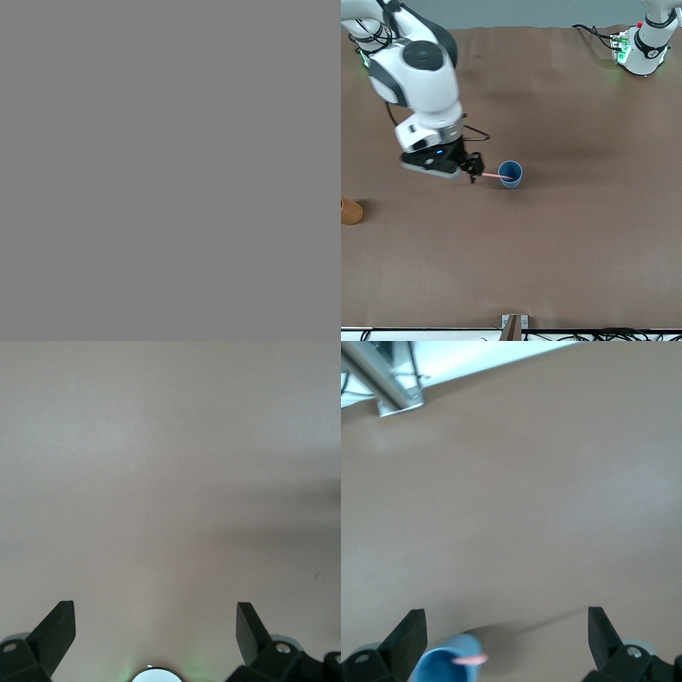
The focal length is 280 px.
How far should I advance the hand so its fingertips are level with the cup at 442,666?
210 mm
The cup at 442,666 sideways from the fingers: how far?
Left 108 mm
